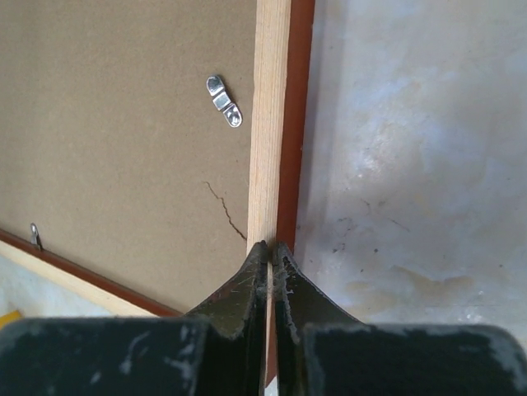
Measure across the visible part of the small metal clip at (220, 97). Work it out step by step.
Actual span ~ 2.6 cm
Edges: (209, 77), (237, 126)
Span in the image = sqrt((237 - 209)**2 + (126 - 77)**2) = 56 px
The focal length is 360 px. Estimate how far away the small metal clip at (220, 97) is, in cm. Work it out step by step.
Distance = focal length * actual span / span in the image = 360 * 2.6 / 56 = 16.7 cm
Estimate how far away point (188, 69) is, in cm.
16.7
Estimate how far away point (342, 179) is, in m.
0.147
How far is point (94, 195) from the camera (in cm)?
22.4
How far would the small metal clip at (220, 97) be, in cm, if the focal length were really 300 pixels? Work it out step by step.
Distance = focal length * actual span / span in the image = 300 * 2.6 / 56 = 13.9 cm
